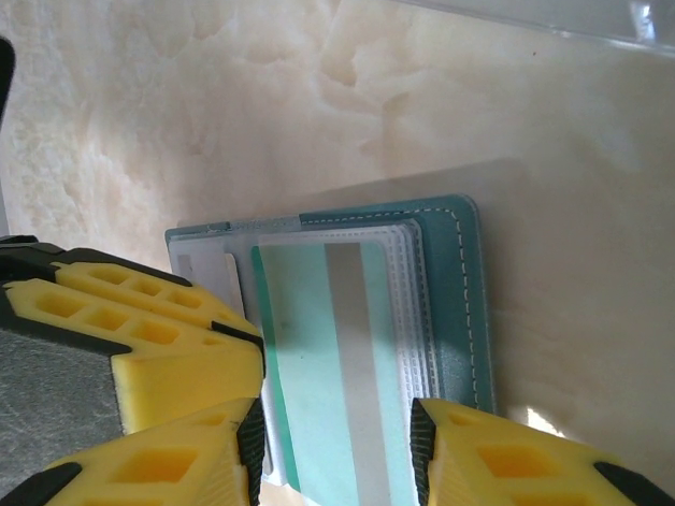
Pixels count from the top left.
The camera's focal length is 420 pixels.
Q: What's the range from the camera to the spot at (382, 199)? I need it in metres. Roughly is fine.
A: 0.12 metres.
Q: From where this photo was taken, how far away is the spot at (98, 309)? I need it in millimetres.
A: 109 millimetres.
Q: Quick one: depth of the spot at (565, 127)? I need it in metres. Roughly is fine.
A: 0.08 metres.
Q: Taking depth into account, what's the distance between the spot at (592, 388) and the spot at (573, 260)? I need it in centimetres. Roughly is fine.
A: 3 centimetres.
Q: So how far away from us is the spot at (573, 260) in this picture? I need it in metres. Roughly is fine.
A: 0.08 metres.
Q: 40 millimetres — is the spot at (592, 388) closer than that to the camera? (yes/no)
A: No.
